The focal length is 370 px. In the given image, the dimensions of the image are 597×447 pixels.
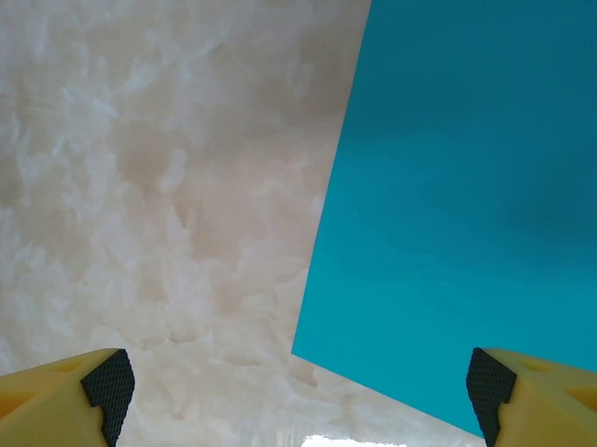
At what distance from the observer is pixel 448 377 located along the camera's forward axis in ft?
0.469

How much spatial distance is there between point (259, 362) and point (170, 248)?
7.7 centimetres

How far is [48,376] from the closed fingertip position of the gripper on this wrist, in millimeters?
55

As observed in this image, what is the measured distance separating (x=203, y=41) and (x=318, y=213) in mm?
104

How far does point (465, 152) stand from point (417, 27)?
52 millimetres

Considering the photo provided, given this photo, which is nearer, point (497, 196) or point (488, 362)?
point (488, 362)

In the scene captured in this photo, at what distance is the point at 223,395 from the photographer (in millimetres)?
190

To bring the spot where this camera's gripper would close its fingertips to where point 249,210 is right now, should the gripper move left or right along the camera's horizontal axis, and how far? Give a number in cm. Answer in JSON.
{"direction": "left", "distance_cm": 2.4}

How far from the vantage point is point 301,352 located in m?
0.169

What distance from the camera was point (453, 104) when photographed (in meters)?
0.136

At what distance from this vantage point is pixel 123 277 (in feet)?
0.705

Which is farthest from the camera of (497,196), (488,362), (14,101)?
(14,101)

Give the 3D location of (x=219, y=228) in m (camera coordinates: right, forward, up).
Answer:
(-0.039, 0.184, -0.001)

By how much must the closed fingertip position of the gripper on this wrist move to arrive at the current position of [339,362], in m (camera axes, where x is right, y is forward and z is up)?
(0.017, 0.068, -0.025)

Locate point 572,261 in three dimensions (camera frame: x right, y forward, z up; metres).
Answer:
(0.093, 0.123, -0.011)

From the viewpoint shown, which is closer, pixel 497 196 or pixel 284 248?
pixel 497 196

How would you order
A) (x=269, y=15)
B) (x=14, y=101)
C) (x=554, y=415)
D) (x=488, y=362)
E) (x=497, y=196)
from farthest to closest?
1. (x=14, y=101)
2. (x=269, y=15)
3. (x=497, y=196)
4. (x=488, y=362)
5. (x=554, y=415)

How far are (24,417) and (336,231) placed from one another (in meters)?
0.119

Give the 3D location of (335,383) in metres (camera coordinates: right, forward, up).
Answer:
(0.016, 0.163, -0.070)

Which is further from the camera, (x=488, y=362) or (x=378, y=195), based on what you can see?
(x=378, y=195)

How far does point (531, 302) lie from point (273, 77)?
138 mm

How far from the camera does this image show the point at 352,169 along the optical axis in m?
0.154

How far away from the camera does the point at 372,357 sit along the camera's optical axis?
0.155m

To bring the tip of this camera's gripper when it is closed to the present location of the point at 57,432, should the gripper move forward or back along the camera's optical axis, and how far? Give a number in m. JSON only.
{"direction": "back", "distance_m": 0.026}

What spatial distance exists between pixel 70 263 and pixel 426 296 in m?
0.217

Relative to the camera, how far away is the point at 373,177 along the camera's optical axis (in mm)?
150

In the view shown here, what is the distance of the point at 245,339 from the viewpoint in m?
0.182
